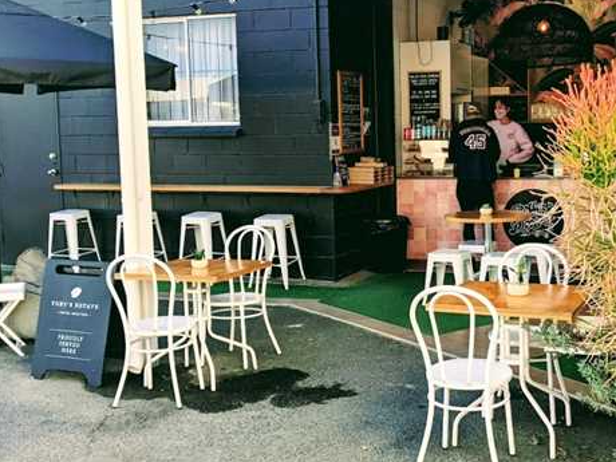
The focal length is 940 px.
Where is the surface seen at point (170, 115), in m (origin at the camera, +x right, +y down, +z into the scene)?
(-1.36, -1.15, 9.56)

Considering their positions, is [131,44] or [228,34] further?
[228,34]

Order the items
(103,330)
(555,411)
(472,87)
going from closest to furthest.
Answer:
(555,411) < (103,330) < (472,87)

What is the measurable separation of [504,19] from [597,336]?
27.1ft

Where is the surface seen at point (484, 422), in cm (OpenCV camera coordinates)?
(89, 97, 469)

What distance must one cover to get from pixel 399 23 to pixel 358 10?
0.90m

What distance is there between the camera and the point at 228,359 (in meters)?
6.14

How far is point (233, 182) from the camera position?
363 inches

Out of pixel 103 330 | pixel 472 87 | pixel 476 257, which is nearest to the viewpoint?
pixel 103 330

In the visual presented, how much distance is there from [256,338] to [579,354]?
299 centimetres

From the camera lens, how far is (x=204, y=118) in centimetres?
940

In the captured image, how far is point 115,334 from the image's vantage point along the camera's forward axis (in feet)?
19.2

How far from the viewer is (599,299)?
3.97 m

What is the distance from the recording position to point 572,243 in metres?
4.10

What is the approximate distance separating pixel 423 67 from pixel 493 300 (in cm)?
601

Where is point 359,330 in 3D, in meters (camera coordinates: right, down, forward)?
(0.37, 0.71, 6.74)

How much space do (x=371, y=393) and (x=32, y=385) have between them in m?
2.05

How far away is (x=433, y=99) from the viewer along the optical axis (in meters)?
9.97

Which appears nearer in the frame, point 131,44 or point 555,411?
point 555,411

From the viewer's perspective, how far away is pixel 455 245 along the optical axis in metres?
9.33

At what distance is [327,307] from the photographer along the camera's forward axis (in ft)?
24.8

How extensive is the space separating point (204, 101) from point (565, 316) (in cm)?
596
